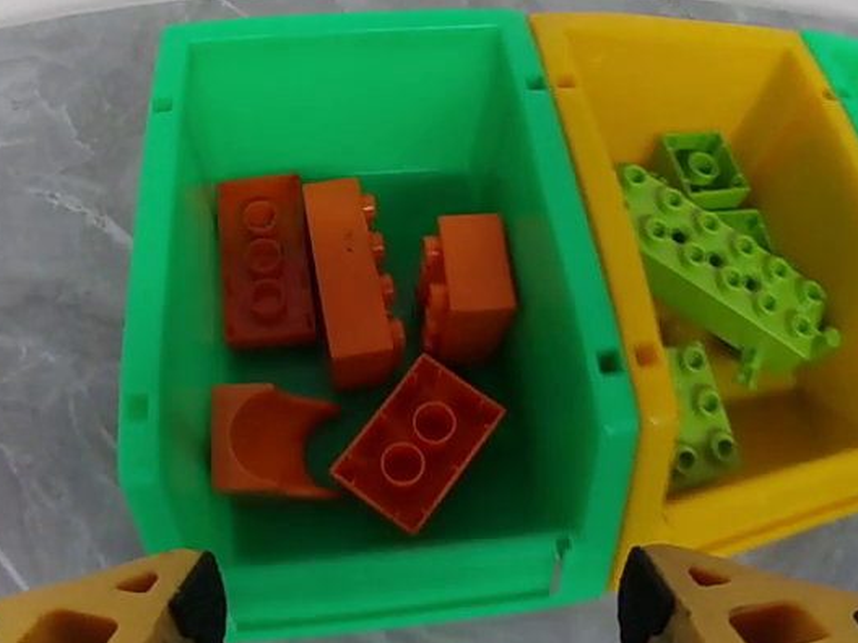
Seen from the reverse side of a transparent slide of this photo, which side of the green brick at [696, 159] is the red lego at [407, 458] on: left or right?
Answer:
right
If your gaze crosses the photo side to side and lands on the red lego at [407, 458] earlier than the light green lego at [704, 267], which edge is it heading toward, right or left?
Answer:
right
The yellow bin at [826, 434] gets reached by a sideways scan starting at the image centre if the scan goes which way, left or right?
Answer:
right
